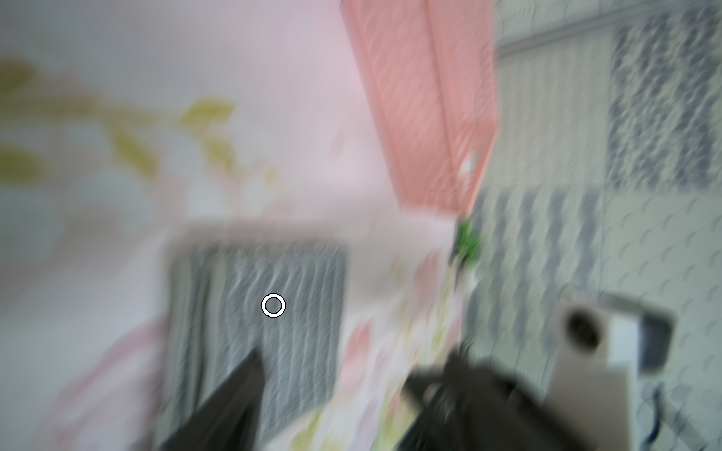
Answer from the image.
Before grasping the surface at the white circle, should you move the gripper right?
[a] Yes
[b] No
[b] No
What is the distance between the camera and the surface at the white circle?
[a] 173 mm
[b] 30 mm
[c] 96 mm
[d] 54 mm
[a] 173 mm
